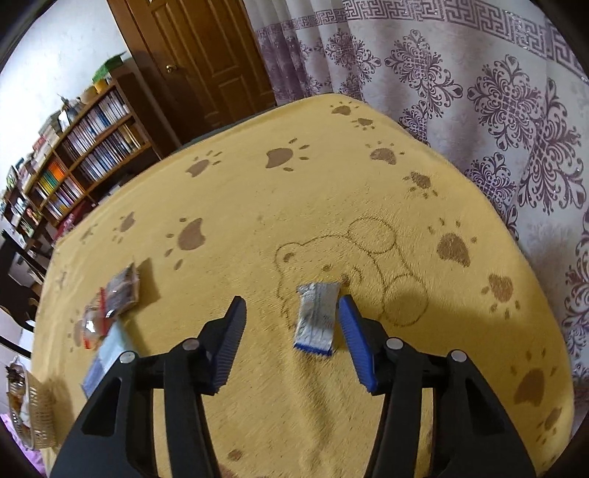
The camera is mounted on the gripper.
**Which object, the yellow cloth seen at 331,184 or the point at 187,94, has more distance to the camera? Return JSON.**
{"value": "point at 187,94"}

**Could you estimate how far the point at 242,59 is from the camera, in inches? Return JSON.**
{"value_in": 41.7}

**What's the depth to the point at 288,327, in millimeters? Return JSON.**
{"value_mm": 150}

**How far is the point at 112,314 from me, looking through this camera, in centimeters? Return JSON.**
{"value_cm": 17.5}

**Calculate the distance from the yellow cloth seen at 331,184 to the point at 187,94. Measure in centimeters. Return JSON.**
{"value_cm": 151.3}

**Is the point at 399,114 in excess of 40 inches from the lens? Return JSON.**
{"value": false}

